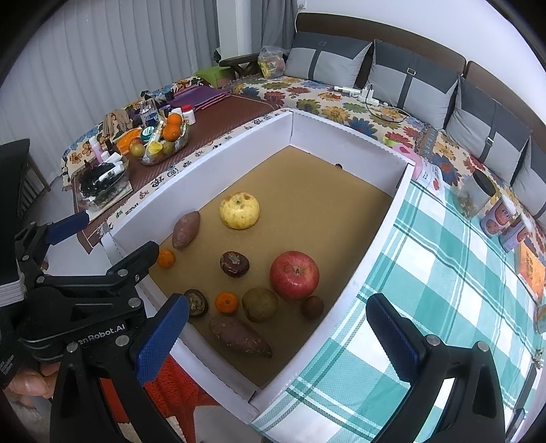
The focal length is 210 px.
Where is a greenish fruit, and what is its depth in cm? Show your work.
Location: (260, 303)
Opposite edges: (243, 309), (277, 298)
Span in the image = √((277 − 243)² + (309 − 298)²) = 36 px
Actual span ≈ 4.7 cm
Depth = focal length × actual span ÷ span in the image = 210 × 4.7 ÷ 36 = 27.4 cm
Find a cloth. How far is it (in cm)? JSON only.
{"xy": [448, 277], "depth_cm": 30.8}
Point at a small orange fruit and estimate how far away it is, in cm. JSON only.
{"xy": [226, 302], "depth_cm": 27.5}
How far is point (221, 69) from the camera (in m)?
1.14
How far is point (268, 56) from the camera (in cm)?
106.0
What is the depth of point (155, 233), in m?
0.32
